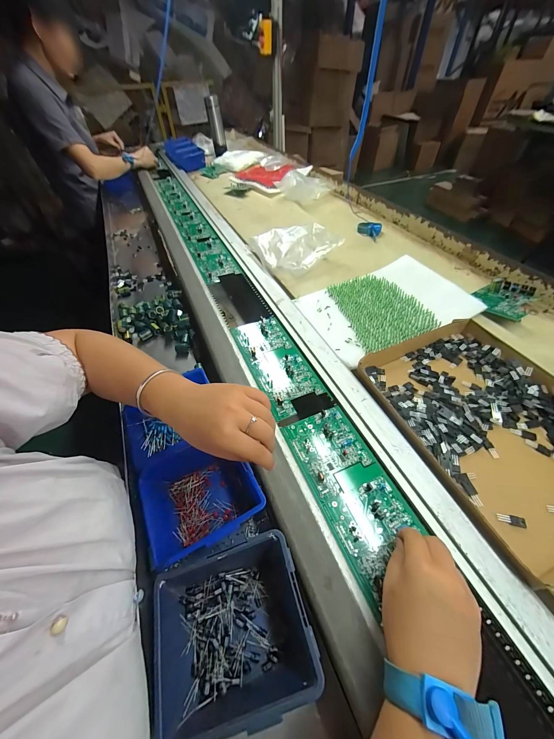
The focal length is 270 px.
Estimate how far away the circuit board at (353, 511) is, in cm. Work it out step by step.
Endpoints: (281, 427), (379, 618)
Physical size: about 26.1 cm
Apparent size = sqrt((379 - 281)^2 + (618 - 427)^2) = 215 px
Distance = focal length * physical size / apparent size = 270 * 26.1 / 215 = 32.8 cm
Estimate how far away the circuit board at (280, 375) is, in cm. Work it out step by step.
Endpoints: (246, 323), (297, 414)
Physical size: about 17.7 cm
Apparent size = sqrt((297 - 246)^2 + (414 - 323)^2) = 104 px
Distance = focal length * physical size / apparent size = 270 * 17.7 / 104 = 46.0 cm
